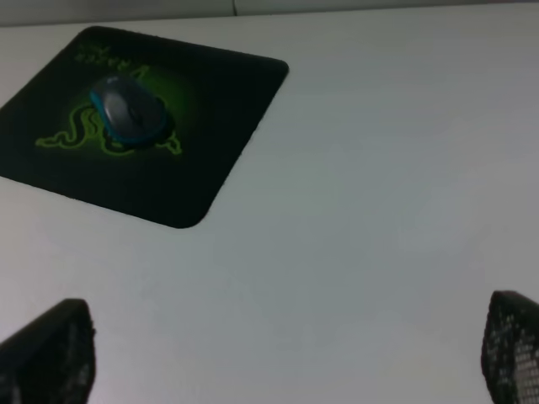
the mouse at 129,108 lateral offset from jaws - Left by 5.3 inches.
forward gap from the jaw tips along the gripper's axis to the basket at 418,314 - Not visible.
